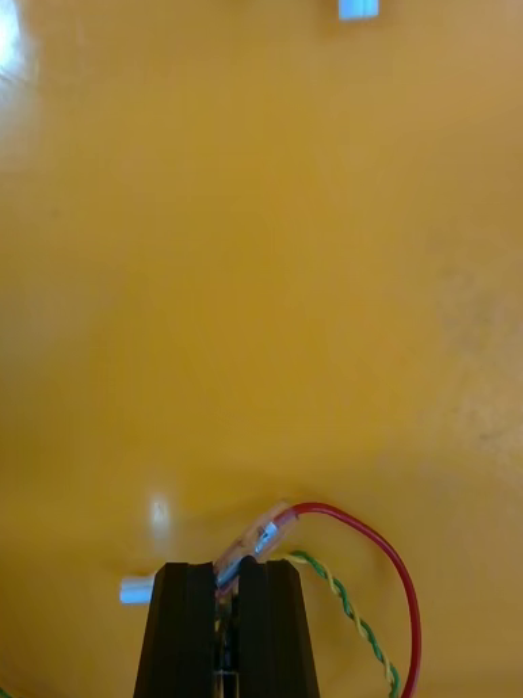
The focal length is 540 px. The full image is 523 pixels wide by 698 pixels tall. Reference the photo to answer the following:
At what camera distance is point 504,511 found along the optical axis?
0.382 feet

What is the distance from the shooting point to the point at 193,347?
100 millimetres

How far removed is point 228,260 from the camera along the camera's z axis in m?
0.094

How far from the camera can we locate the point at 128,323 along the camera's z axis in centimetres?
9.8

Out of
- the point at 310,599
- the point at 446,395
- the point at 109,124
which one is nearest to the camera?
the point at 109,124

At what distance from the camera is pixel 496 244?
0.305ft

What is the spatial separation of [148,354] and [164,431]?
0.056 ft

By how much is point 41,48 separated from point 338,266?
0.197 ft

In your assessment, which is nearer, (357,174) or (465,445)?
(357,174)

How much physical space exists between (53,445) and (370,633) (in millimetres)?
86

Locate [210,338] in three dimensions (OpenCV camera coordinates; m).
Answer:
(-0.010, -0.002, 0.100)

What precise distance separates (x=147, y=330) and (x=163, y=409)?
0.017 meters

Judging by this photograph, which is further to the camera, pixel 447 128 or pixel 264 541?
pixel 264 541

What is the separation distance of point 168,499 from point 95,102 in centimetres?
7.9

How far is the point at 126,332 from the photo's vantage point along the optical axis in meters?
0.099

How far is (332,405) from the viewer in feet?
0.347

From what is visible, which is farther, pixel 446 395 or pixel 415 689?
pixel 415 689

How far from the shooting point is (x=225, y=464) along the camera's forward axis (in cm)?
11.1

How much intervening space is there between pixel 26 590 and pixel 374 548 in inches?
3.20

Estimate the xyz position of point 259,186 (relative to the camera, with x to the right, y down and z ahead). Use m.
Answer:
(0.000, -0.027, 0.088)

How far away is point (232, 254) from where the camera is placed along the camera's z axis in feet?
0.306

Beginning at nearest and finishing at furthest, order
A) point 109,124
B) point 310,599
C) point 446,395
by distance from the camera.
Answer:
point 109,124 < point 446,395 < point 310,599

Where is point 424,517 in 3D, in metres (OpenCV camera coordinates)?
(0.034, 0.035, 0.117)
